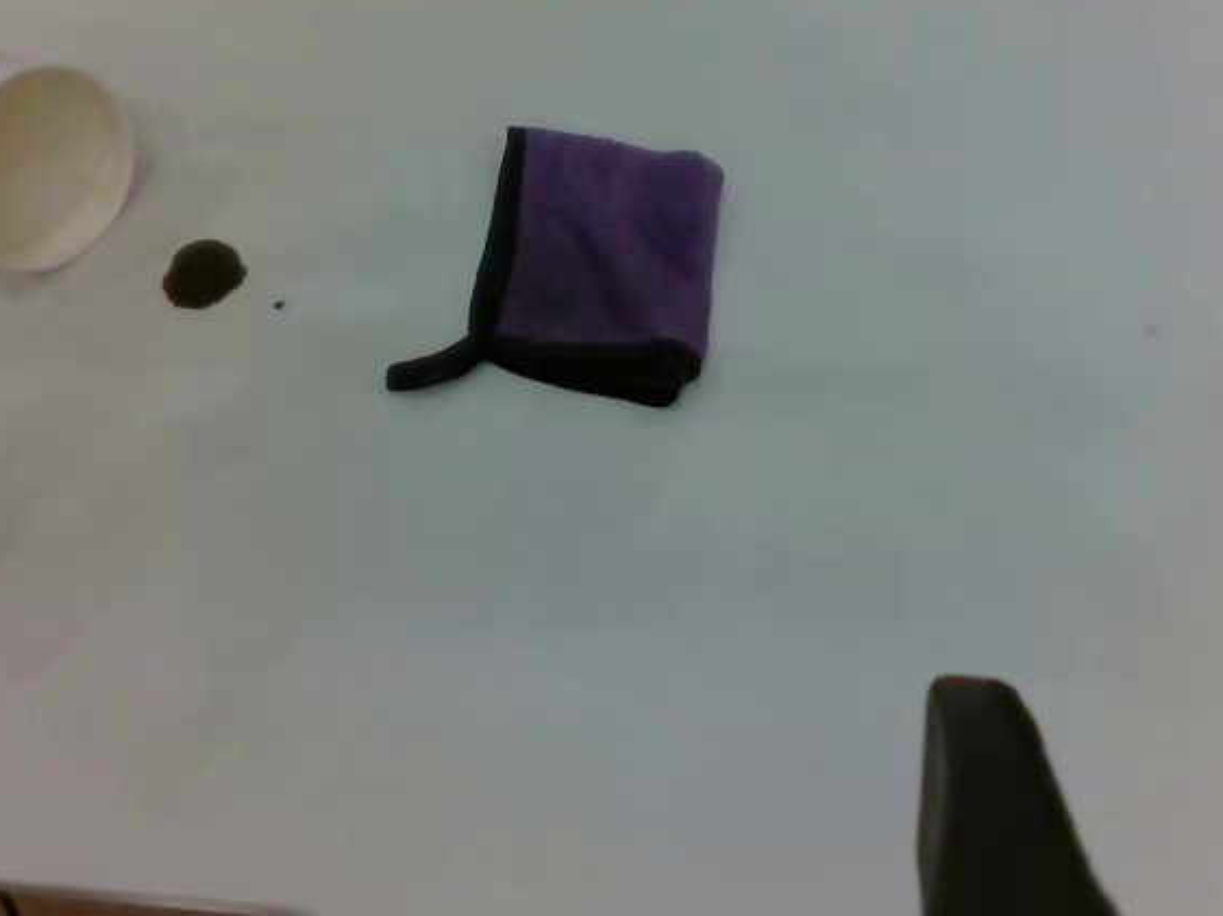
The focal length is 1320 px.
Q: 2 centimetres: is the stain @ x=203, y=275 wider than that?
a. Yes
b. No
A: a. Yes
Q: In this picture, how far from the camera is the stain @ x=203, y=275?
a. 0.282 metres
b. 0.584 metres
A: b. 0.584 metres
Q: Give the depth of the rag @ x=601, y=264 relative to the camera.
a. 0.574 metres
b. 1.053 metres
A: a. 0.574 metres
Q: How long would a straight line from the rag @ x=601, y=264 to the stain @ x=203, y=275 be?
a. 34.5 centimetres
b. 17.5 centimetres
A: b. 17.5 centimetres
